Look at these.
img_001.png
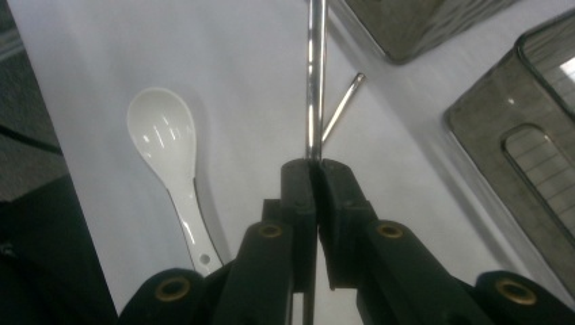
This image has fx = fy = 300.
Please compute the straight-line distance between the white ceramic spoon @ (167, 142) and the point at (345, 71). 13.4 centimetres.
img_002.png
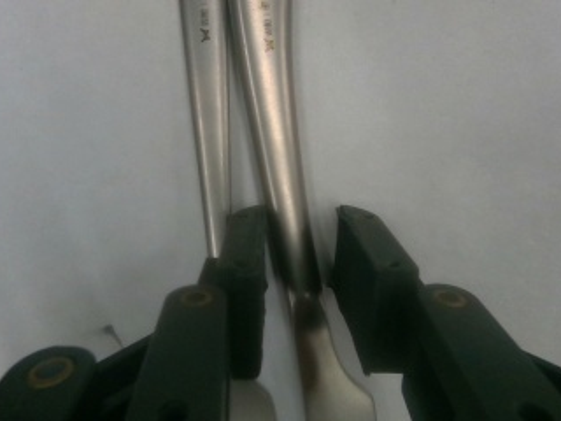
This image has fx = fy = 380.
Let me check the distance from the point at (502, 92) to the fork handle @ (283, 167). 6.7 centimetres.
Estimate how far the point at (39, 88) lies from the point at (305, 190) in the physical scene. 8.0 centimetres.
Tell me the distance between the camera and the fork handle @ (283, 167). 10.7 centimetres.
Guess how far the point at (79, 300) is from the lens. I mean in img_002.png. 10.9 centimetres.
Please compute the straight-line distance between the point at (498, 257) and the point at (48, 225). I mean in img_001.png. 37.0 centimetres.
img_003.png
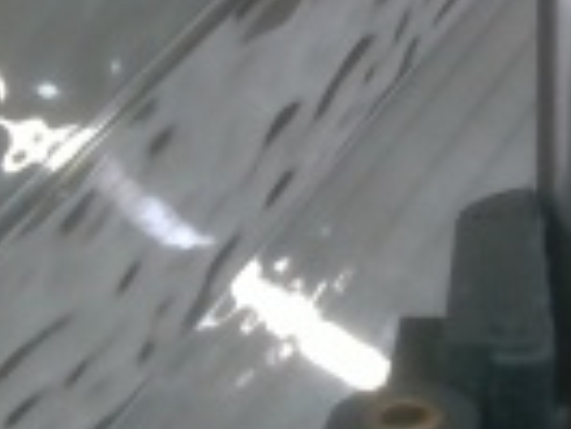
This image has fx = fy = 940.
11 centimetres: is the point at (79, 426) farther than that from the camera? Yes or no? Yes.
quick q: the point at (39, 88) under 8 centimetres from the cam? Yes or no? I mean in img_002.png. No.
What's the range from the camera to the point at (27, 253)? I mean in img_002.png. 10.7 centimetres.
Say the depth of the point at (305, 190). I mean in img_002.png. 11.0 centimetres.
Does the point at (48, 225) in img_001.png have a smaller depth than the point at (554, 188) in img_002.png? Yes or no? No.
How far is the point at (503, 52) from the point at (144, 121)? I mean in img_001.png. 25.8 centimetres.
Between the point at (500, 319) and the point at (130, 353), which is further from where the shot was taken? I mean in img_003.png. The point at (130, 353).
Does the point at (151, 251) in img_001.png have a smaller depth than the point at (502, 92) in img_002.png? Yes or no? No.
